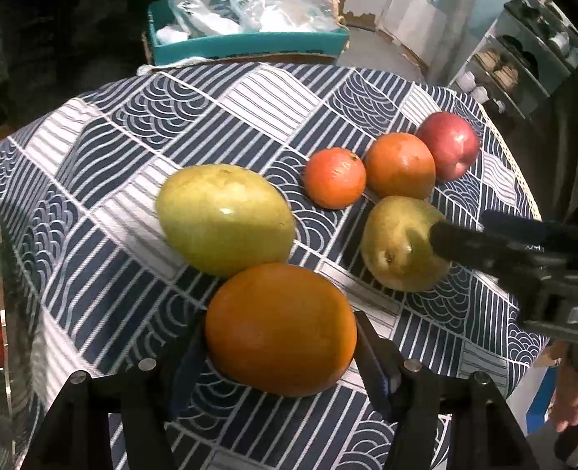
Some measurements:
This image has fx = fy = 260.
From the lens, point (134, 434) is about 3.9 centimeters away.
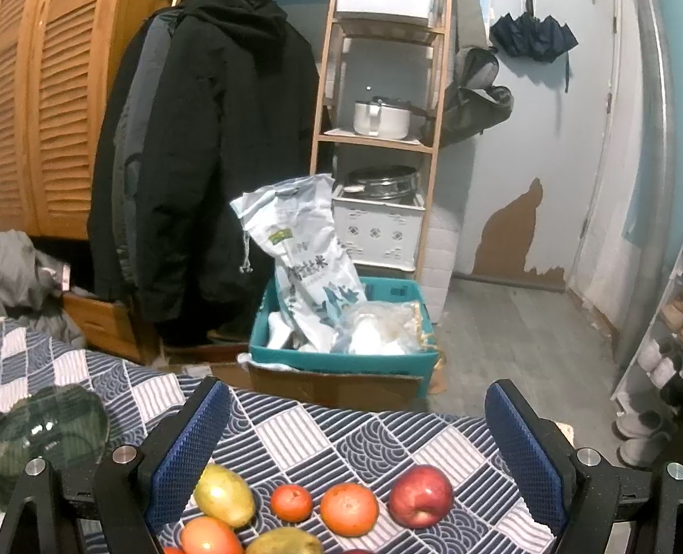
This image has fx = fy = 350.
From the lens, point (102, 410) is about 37.3 centimeters away.
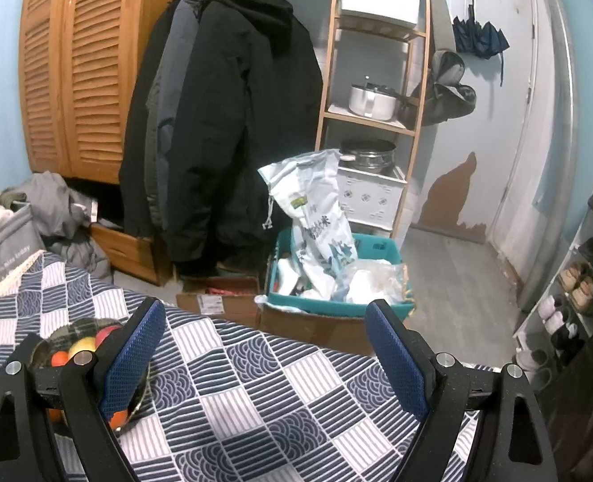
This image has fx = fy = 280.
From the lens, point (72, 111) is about 61.6 centimeters away.
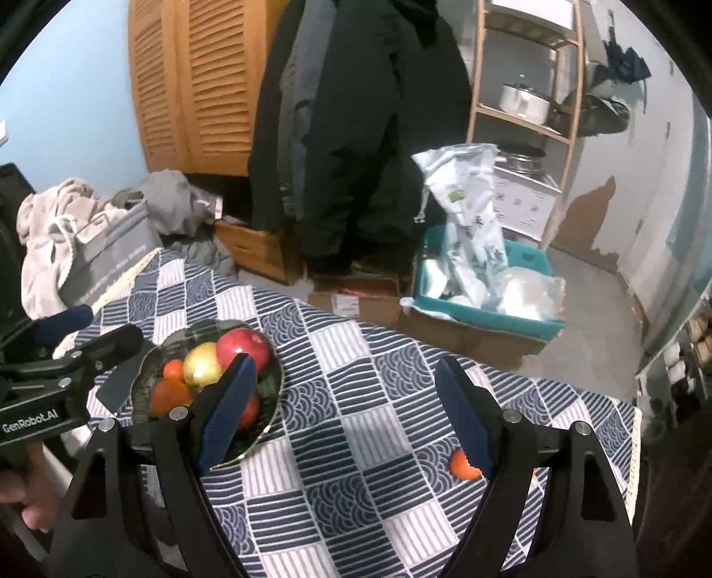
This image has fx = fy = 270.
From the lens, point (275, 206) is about 66.2 centimeters away.
